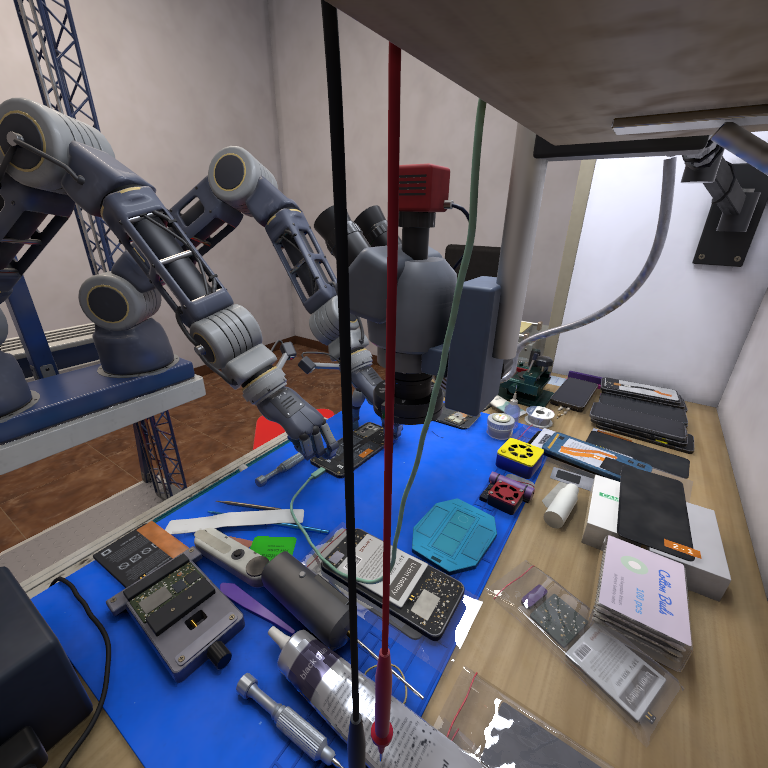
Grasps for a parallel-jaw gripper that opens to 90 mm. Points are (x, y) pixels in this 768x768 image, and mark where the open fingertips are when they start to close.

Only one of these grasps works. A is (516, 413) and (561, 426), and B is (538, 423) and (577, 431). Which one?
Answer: A

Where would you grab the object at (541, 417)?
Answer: [[520, 415], [558, 423]]

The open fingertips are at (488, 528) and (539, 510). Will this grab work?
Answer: No

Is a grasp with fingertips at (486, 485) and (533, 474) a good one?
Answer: No

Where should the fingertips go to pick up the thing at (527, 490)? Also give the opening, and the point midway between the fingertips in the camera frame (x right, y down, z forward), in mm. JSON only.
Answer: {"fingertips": [[479, 487], [528, 507]], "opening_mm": 75, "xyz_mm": [176, 167, 568]}

